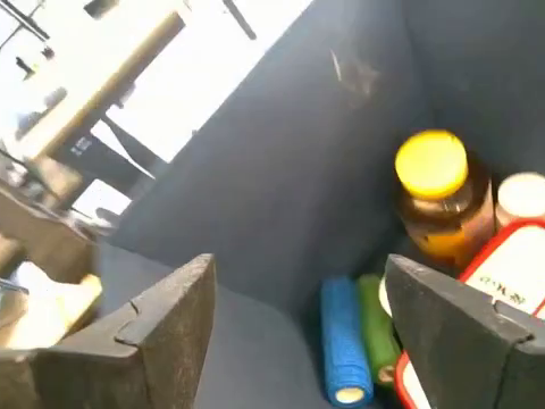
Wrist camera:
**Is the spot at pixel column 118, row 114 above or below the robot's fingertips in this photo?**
Above.

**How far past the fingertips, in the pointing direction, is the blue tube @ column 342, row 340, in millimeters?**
132 millimeters.

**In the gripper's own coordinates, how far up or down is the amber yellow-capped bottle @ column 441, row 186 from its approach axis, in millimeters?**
Down 21 millimeters.

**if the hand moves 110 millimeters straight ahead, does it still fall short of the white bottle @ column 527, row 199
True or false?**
True.

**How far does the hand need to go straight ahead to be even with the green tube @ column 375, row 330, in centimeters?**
14.9 centimeters.

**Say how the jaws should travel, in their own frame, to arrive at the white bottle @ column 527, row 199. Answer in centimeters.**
Right 18.1 centimeters; down 3.7 centimeters; forward 16.3 centimeters.

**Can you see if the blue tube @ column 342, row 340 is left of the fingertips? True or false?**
False.

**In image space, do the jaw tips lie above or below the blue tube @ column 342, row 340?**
Above.

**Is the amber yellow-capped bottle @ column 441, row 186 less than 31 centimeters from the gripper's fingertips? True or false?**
True.

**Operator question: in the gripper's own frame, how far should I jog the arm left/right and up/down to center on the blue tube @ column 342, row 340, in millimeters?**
Right 43 millimeters; down 140 millimeters.

